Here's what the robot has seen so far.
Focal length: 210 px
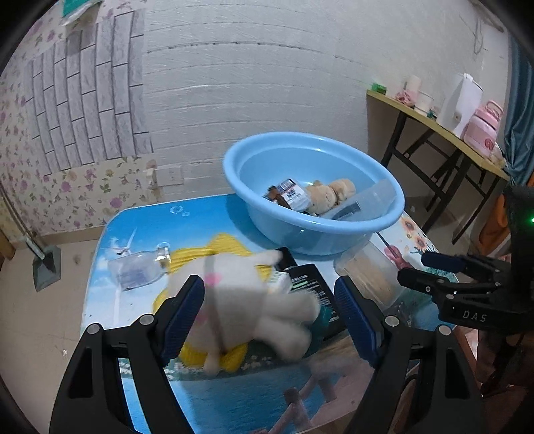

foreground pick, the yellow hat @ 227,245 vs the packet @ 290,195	the yellow hat
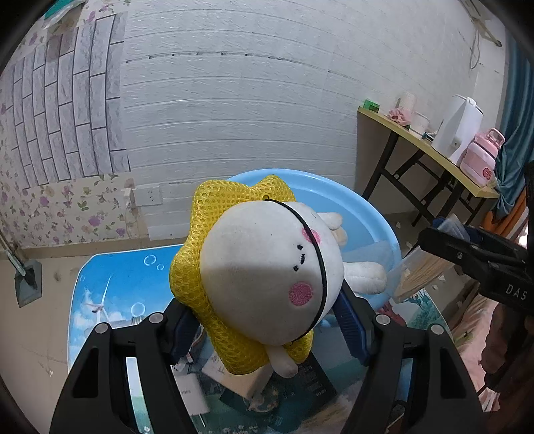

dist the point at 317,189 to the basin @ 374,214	10.2 cm
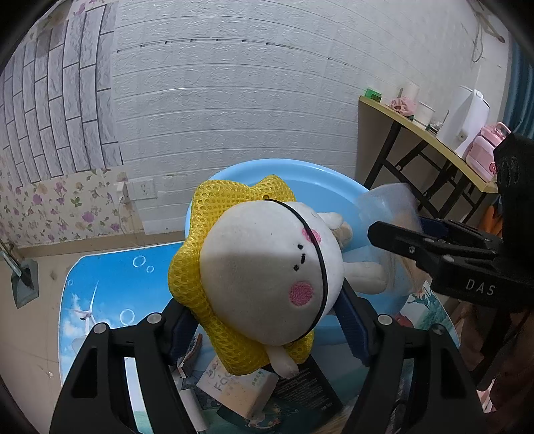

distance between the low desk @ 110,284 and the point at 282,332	24.7 cm
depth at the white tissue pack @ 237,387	12.5 cm
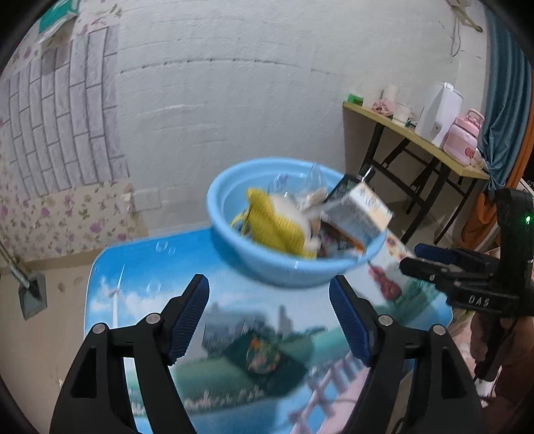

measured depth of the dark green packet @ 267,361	18.8 cm
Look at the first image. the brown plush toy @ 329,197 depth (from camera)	30.0 cm
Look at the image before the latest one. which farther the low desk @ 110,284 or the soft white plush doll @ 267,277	the low desk
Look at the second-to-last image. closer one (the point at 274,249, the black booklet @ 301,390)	the point at 274,249
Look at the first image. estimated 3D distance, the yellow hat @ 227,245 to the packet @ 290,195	13.2 cm
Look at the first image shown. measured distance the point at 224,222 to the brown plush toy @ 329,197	16.2 cm
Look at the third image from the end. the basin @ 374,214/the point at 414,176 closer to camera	the basin @ 374,214
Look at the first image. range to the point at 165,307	7.6 cm
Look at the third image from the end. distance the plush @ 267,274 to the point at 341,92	80.7 cm
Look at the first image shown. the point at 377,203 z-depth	21.1 cm
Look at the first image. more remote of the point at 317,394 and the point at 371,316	the point at 317,394
